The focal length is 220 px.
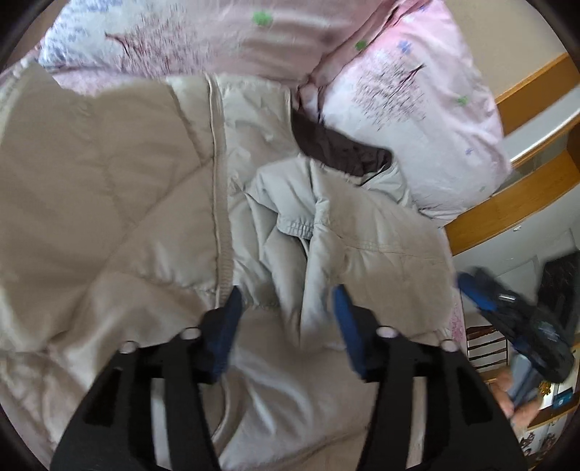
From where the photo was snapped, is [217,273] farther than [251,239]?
No

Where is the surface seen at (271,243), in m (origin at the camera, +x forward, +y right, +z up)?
(0.157, -0.012, -0.005)

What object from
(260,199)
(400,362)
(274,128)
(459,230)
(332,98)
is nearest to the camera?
(400,362)

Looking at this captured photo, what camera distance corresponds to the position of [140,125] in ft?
0.426

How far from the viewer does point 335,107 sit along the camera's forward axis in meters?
0.299

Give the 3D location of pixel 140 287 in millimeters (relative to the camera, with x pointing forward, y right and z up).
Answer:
(92, -75, -25)

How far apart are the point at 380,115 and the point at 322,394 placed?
356mm

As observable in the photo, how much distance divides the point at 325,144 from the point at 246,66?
0.479 feet

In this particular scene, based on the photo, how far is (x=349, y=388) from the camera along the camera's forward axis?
0.400 ft

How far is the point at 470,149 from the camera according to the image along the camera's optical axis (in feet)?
0.981

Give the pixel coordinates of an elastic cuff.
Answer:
(297,228)

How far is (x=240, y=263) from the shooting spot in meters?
0.141

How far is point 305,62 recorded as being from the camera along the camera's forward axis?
239mm

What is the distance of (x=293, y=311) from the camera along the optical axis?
0.446 feet

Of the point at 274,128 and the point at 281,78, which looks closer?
the point at 274,128

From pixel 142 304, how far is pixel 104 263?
0.097 feet

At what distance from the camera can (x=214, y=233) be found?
14.0 centimetres

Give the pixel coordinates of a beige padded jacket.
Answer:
[145, 203]

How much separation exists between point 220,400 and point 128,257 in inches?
3.41
